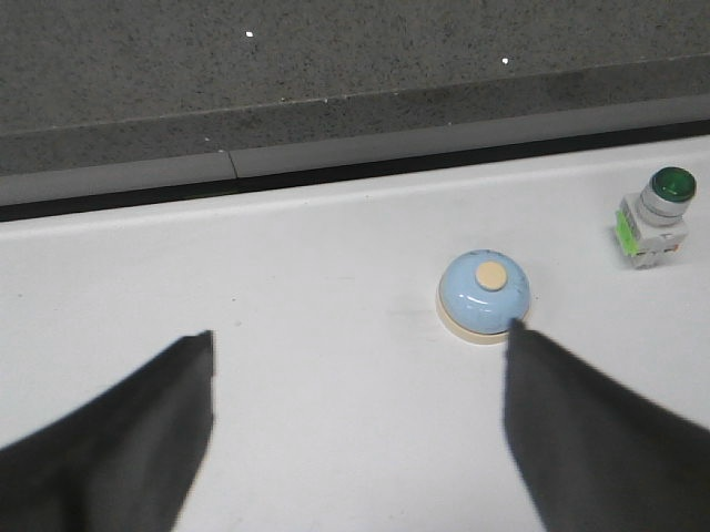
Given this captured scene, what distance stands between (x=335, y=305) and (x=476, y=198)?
144 millimetres

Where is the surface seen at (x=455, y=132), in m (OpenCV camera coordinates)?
(0.077, -0.085, 0.424)

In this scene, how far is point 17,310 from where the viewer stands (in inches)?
15.81

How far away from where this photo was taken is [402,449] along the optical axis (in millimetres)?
336

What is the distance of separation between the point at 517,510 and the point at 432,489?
0.161ft

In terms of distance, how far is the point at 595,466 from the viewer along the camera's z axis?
0.078 m

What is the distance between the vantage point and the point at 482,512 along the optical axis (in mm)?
315

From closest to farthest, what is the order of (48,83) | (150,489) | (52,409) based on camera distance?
(150,489) → (52,409) → (48,83)

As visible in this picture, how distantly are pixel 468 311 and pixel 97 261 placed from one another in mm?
283

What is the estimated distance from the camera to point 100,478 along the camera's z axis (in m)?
0.070

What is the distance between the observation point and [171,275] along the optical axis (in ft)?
1.352

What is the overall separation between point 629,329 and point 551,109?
164mm

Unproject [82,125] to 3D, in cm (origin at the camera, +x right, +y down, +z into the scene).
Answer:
(-18.3, -7.7, 36.7)

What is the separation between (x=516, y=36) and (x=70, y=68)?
0.325m

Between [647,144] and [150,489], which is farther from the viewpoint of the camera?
[647,144]

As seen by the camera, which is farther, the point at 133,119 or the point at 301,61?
the point at 301,61

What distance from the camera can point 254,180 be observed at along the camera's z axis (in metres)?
0.457

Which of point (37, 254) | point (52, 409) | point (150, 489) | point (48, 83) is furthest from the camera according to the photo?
point (37, 254)

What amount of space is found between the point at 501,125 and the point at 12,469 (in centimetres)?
41.0

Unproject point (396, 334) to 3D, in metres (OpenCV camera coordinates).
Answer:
(0.028, 0.065, 0.379)

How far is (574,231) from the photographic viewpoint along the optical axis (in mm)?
415

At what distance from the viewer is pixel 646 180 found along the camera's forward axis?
0.435 m

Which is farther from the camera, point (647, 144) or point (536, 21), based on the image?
point (647, 144)
